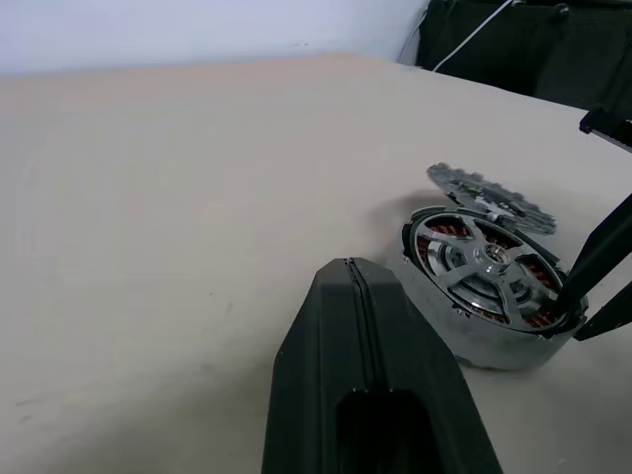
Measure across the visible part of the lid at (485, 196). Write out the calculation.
Real size: about 8.9 cm
Edges: (428, 168), (554, 232)
Size in the image = sqrt((554 - 428)^2 + (232 - 168)^2) = 141 px
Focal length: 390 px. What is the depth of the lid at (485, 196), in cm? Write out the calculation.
Distance = focal length * real size / size in the image = 390 * 8.9 / 141 = 24.6 cm
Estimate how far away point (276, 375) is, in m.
0.07
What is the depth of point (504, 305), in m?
0.17
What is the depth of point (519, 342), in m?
0.16
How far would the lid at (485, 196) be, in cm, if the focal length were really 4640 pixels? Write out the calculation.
Distance = focal length * real size / size in the image = 4640 * 8.9 / 141 = 292.9 cm
